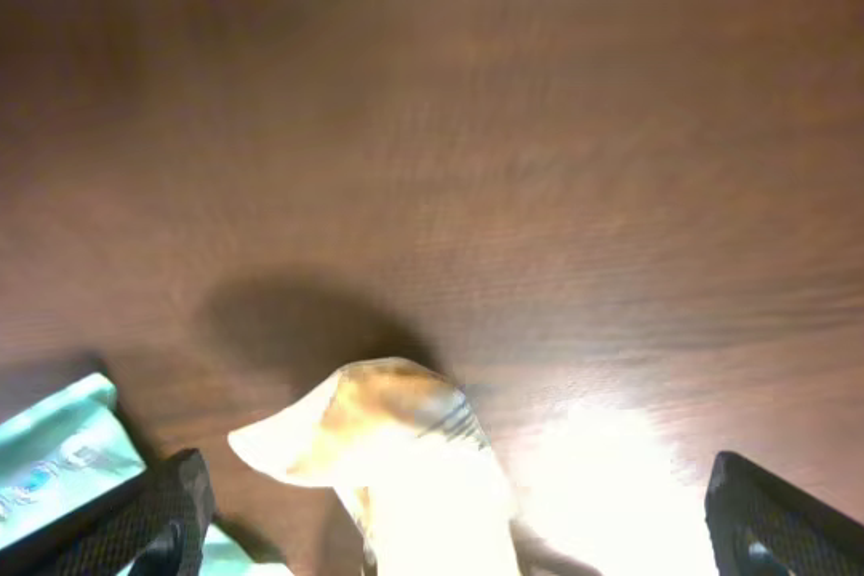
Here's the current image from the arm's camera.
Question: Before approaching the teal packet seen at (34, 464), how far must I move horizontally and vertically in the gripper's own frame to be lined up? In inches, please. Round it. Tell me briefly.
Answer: Shift 6 inches to the left and 2 inches down.

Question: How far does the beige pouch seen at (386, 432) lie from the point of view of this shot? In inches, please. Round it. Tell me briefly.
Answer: It's roughly 7 inches from the lens.

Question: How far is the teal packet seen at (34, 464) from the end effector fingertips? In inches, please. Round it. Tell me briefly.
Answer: 7 inches from the fingertips.

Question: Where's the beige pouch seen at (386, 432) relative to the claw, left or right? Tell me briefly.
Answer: Should be left.

